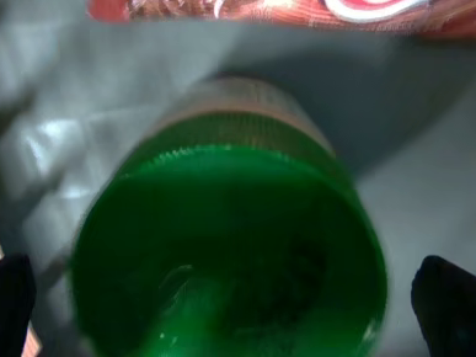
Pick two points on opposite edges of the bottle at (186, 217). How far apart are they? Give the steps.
Real span ~ 5.3 cm
Opposite edges: (87, 217), (367, 217)
Span in the image = 367 - 87 = 280 px
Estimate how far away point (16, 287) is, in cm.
9.1
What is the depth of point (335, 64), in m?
0.146
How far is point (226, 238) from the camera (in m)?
0.084
